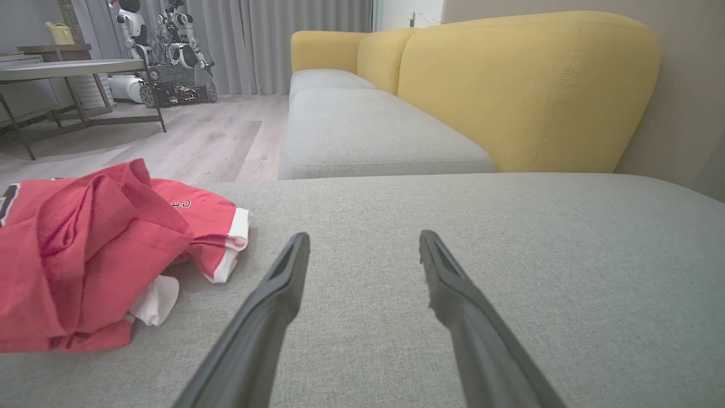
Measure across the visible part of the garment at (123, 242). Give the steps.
Real span ≈ 13.8 cm
Opposite edges: (123, 164), (123, 344)
Span in the image = 344 − 164 = 180 px
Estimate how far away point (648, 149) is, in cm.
68.0
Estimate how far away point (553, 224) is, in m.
0.35
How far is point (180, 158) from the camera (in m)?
1.51
